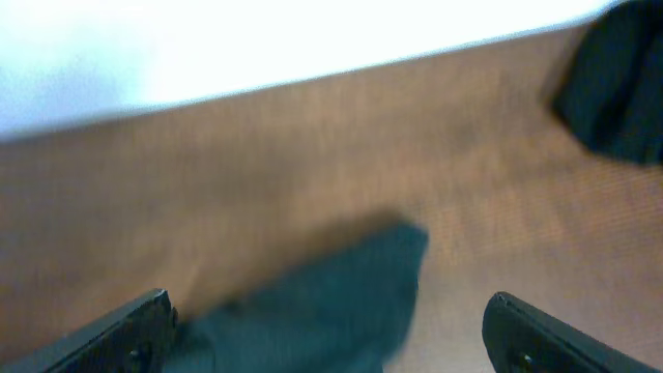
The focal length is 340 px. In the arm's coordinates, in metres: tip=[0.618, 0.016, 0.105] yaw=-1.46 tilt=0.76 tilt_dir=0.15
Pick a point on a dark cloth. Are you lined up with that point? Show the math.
Dark cloth: pixel (608, 99)
Going straight down, the gripper lands at: (335, 304)
Offset right in the image ≈ 0.176 m
Offset up in the image ≈ 0.126 m
Image right, in the arm's axes = (cos(yaw), sin(yaw)) = (cos(-1.46), sin(-1.46)) = (0.111, -0.994)
Image up, in the arm's axes = (-sin(yaw), cos(yaw)) = (0.994, 0.111)
Move = offset right × image right + offset up × image up = 0.176 × (0.111, -0.994) + 0.126 × (0.994, 0.111) = (0.145, -0.161) m
Goal = tip + move = (0.618, 0.016) + (0.145, -0.161) = (0.763, -0.145) m
Length of the move = √(0.145² + (-0.161)²) = 0.217 m
Lined up (within 0.02 m)? 0.217 ≥ 0.02, so no
